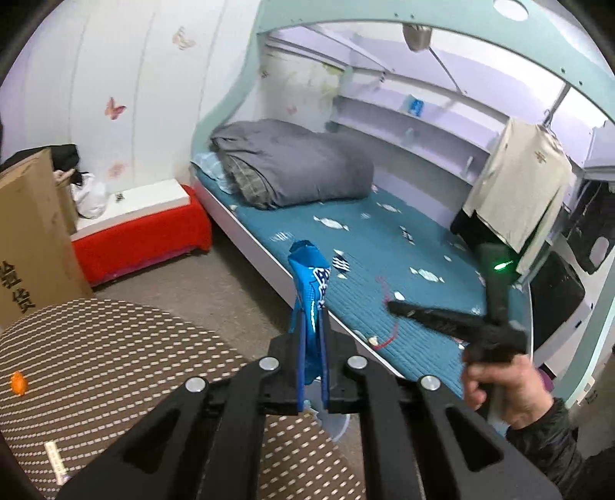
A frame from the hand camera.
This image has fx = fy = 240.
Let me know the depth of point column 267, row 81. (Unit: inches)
48.4 inches.
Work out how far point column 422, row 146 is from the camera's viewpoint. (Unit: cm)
About 134.6 centimeters from the camera.
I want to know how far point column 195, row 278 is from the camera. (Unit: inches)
Close to 47.3 inches.
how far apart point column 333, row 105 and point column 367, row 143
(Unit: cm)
Approximately 46.7 centimeters.
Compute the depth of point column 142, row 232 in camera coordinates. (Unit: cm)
That's 95.4 centimeters.
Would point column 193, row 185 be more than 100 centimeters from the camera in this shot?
Yes.
